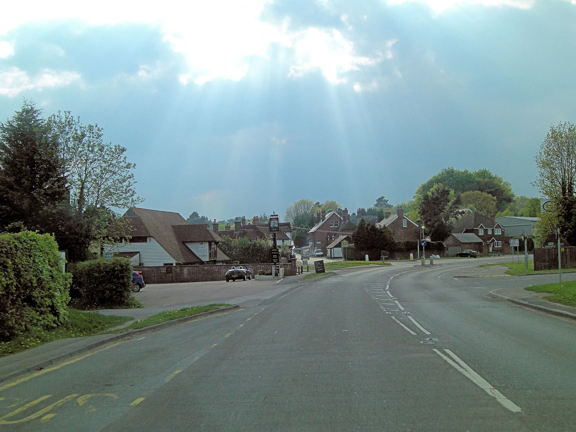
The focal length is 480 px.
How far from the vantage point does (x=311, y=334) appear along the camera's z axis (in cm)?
1227

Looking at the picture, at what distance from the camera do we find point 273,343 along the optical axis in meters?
11.2

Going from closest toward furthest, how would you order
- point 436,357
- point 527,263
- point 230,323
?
point 436,357 < point 230,323 < point 527,263

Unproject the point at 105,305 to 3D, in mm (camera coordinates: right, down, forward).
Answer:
(-8121, 3979, 21312)

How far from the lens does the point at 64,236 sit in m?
24.7

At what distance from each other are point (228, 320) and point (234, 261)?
51325 mm

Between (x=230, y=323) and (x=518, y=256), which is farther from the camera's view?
(x=518, y=256)

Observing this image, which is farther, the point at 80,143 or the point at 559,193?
the point at 559,193

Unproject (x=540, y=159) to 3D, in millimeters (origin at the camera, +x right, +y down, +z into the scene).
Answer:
(24259, -5463, 46178)

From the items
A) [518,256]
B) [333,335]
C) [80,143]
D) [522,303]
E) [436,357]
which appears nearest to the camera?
[436,357]

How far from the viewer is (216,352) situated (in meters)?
10.3

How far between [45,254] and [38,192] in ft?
38.6

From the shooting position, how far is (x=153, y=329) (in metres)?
14.6

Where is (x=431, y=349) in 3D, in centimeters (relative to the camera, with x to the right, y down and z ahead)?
(291, 272, 976)

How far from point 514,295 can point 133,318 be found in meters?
15.8

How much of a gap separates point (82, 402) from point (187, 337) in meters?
5.85

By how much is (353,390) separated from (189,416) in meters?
2.37

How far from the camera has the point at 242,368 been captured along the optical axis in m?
8.62

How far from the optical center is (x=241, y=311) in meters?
19.4

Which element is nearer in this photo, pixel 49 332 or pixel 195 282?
pixel 49 332

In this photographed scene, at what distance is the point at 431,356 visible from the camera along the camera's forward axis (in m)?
9.06

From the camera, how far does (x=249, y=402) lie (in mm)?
6528

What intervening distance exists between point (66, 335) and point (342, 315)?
8396 millimetres
